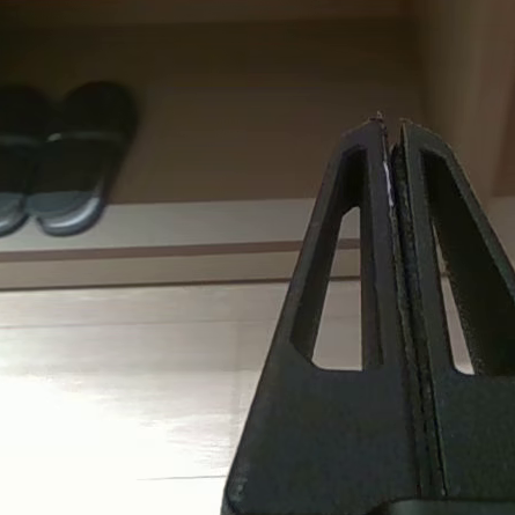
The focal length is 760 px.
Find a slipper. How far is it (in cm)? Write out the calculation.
Position in the image: (82, 154)
Opposite edges: (45, 144), (117, 172)
Size in the image = sqrt((117 - 45)**2 + (172 - 144)**2) = 77 px
Actual size ~ 10.3 cm
Distance = focal length * actual size / size in the image = 760 * 10.3 / 77 = 101.7 cm
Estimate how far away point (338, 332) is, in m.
0.840
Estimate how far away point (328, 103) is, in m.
1.100
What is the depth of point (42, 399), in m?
0.835
